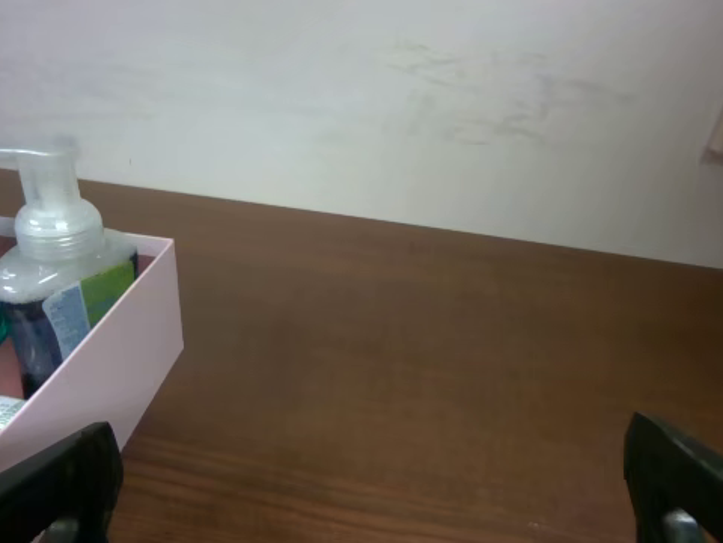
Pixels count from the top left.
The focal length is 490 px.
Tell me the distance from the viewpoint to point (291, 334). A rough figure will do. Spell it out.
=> Forty-one centimetres
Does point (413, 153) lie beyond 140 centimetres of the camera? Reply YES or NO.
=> NO
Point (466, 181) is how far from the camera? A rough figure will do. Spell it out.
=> Sixty centimetres
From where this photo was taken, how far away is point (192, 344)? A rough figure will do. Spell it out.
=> Thirty-eight centimetres
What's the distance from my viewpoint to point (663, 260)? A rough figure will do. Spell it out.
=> Sixty-two centimetres
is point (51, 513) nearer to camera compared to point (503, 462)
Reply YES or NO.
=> YES
